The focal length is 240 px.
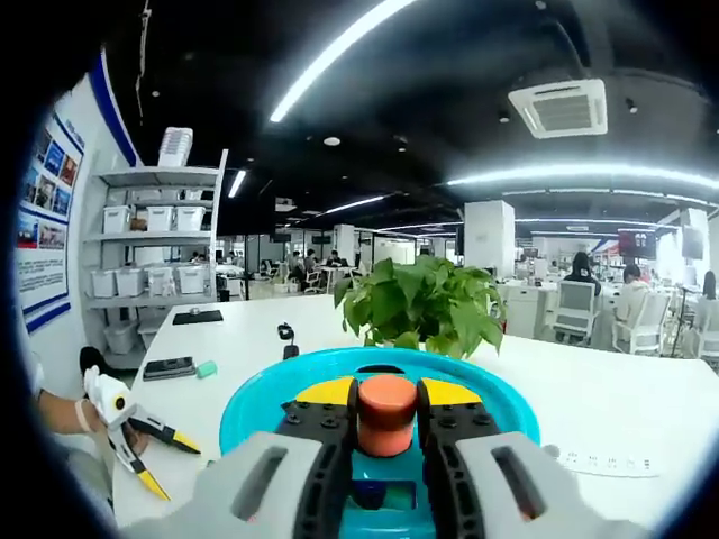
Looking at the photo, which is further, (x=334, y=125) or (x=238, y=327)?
(x=334, y=125)

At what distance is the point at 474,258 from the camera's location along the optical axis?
18.094ft

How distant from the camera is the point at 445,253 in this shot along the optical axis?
18.930 ft

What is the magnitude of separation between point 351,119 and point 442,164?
170.8 cm

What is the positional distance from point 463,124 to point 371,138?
49.49 inches

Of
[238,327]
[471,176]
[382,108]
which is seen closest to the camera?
[238,327]

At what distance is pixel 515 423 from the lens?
10.5cm

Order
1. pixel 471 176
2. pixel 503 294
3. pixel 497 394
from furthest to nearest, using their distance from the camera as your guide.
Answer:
pixel 471 176
pixel 503 294
pixel 497 394

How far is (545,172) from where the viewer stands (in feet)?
9.24

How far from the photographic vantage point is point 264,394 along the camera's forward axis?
5.30 inches

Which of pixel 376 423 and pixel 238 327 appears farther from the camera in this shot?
pixel 238 327

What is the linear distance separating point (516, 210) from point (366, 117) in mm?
4591

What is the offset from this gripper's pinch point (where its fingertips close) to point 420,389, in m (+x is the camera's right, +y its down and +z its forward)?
(0.009, -0.001, -0.026)

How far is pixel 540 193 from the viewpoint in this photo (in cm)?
390.5

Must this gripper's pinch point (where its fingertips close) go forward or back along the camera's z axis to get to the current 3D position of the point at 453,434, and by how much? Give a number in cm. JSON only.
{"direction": "back", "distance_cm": 6.8}

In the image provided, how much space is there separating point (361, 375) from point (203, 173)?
7.361 ft

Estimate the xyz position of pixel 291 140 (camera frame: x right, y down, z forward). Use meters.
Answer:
(-1.241, -1.907, 2.809)

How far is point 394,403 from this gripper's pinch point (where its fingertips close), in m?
0.04

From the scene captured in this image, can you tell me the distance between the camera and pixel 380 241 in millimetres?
5573

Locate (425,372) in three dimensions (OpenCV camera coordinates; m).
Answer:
(0.042, 0.089, 0.200)

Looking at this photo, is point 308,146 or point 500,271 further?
point 500,271

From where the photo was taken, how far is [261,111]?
6.658 feet

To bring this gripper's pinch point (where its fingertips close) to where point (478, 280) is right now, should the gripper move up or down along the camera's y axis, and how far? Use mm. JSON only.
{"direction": "up", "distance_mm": 45}

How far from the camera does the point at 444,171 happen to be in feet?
12.11

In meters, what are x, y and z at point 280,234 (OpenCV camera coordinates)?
(-2.480, -1.024, 5.533)

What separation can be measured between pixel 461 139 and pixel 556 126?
1.36 meters

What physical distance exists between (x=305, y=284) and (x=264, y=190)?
100.96 inches
